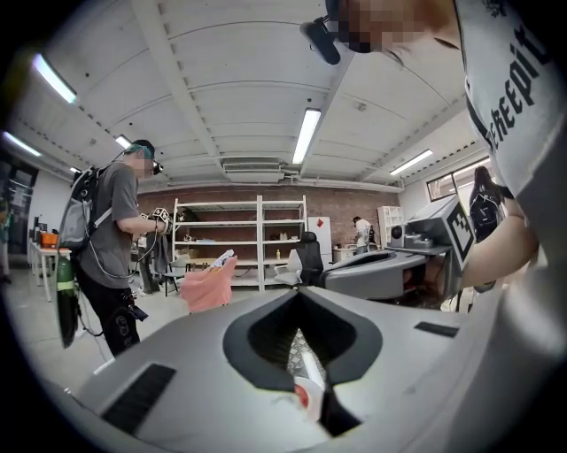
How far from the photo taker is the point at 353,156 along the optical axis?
7.760ft

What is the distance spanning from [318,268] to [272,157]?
7.348 feet

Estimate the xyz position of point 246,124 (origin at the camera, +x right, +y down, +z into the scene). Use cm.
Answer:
(-67.9, -150.1, 167.8)

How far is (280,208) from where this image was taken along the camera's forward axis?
2.890 m

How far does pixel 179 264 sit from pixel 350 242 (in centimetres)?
348.5

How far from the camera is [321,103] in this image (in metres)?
1.340

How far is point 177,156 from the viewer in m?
2.116

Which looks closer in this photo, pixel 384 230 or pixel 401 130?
pixel 401 130

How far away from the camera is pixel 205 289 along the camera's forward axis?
118.2cm

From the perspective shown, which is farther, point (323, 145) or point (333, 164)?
point (333, 164)

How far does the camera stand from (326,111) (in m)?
1.326

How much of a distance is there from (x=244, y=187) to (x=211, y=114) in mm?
1750

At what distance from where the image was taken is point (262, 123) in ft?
5.536

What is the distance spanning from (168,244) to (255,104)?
9.760 ft

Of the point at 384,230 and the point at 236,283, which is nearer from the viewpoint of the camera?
the point at 236,283

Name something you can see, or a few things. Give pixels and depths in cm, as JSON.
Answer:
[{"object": "pink chair", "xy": [207, 285], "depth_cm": 120.2}]

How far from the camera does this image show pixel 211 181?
2889 millimetres

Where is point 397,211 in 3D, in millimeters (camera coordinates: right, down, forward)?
(2848, -355, 3075)
